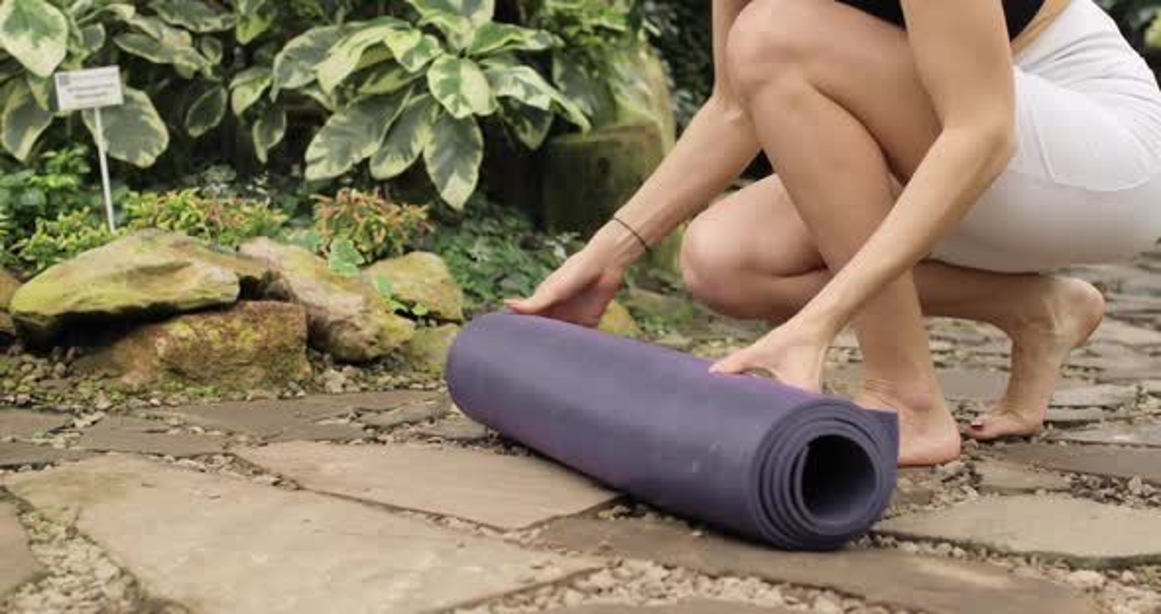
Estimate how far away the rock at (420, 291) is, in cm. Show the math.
Edges: (372, 263), (462, 320)
Real span ~ 25.2 cm
Span in the image = sqrt((462 - 372)**2 + (320 - 263)**2) = 107 px
Focal length ~ 1570 px
Distance from the camera = focal length * real span / span in the image = 1570 * 25.2 / 107 = 369.8 cm
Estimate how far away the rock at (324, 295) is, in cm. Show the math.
Edges: (257, 238), (388, 354)
Real span ~ 37.9 cm
Span in the image = sqrt((388 - 257)**2 + (354 - 238)**2) = 175 px
Distance from the camera = focal length * real span / span in the image = 1570 * 37.9 / 175 = 340.0 cm
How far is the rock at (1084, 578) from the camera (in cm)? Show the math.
Edges: (1065, 577), (1106, 582)
Real span ~ 4.8 cm
Span in the image = sqrt((1106 - 1065)**2 + (582 - 577)**2) = 41 px
Distance from the camera = focal length * real span / span in the image = 1570 * 4.8 / 41 = 183.8 cm
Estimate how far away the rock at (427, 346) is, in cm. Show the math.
Edges: (449, 323), (427, 374)
Real span ~ 12.5 cm
Span in the image = sqrt((449 - 427)**2 + (374 - 323)**2) = 56 px
Distance from the camera = focal length * real span / span in the image = 1570 * 12.5 / 56 = 350.4 cm
